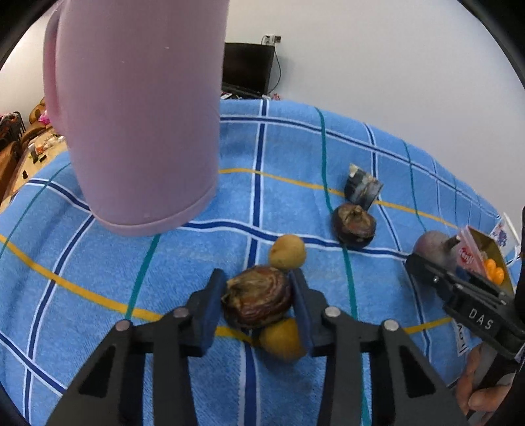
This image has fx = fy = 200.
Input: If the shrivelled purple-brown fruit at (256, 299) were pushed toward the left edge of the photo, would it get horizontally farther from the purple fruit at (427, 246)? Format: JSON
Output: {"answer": "yes"}
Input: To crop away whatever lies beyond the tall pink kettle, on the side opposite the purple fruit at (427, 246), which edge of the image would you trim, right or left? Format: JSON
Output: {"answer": "left"}
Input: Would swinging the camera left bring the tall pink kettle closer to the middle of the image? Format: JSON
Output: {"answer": "yes"}
